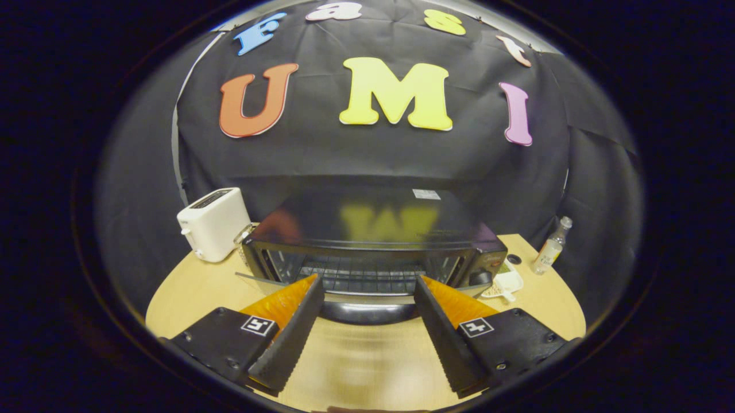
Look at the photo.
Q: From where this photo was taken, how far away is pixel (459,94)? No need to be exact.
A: Around 449 mm.
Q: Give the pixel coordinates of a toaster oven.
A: (373,241)
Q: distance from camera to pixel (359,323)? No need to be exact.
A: Around 256 mm.
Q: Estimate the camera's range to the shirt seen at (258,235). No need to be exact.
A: No shirt in view.
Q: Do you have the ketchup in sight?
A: No.
